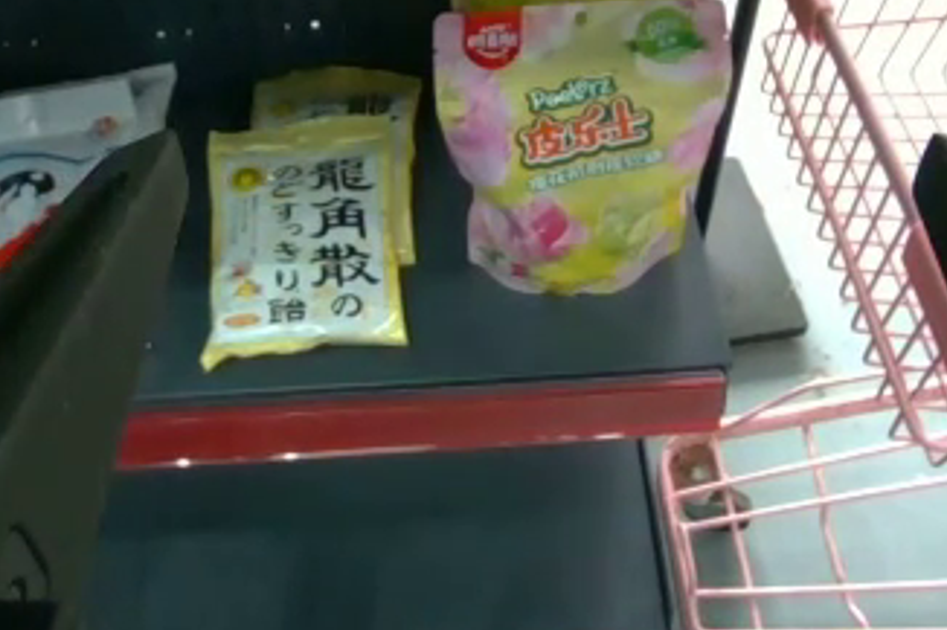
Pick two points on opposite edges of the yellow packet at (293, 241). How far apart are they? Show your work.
Actual span ≈ 11.7 cm
Edge pixels: (213, 247), (387, 235)
Span in the image = √((387 - 213)² + (247 - 235)²) = 174 px
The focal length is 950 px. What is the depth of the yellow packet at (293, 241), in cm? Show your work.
Depth = focal length · actual span / span in the image = 950 · 11.7 / 174 = 63.9 cm
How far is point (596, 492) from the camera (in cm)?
98.6
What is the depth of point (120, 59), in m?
0.76
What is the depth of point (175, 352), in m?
0.61
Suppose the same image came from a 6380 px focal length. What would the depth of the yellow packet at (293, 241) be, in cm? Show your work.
Depth = focal length · actual span / span in the image = 6380 · 11.7 / 174 = 429.0 cm
